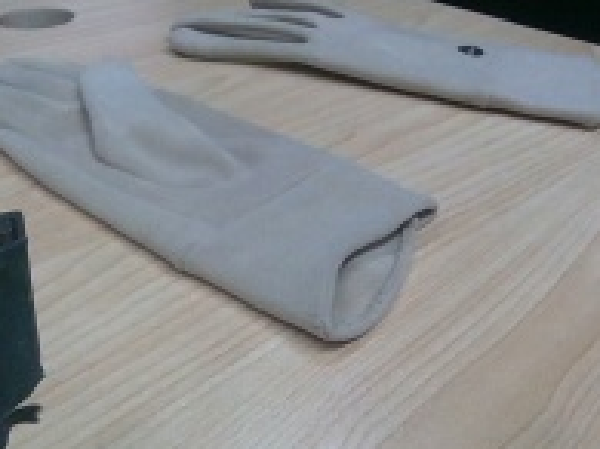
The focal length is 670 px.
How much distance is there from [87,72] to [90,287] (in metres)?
0.137

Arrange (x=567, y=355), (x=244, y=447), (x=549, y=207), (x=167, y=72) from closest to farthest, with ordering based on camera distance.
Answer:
(x=244, y=447) < (x=567, y=355) < (x=549, y=207) < (x=167, y=72)

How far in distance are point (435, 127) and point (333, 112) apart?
5.0 centimetres

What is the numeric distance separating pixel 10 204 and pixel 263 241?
3.84 inches

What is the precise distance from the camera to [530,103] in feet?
1.078

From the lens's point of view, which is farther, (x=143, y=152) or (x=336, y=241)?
(x=143, y=152)

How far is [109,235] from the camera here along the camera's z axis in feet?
0.771

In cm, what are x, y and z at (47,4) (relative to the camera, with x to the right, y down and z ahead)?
(-18.1, -15.8, 47.6)

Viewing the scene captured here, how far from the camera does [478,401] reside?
0.175m

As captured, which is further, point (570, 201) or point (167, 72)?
point (167, 72)

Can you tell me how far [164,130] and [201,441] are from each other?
0.145m

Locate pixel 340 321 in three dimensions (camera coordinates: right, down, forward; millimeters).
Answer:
(12, 29, 201)

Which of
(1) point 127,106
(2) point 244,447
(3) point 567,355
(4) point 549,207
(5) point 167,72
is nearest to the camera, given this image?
(2) point 244,447

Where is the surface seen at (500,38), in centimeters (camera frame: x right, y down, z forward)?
(13.2, -12.3, 43.9)

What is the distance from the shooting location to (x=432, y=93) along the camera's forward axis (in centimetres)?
34.5

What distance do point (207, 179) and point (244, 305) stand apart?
6.8 centimetres

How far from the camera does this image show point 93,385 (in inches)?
6.87

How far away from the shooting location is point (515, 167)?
288 millimetres

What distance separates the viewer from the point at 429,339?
0.195 metres

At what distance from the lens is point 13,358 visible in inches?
3.32

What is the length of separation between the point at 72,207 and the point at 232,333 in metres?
0.093

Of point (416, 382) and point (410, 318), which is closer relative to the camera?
point (416, 382)

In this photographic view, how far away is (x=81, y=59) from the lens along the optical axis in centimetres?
38.1
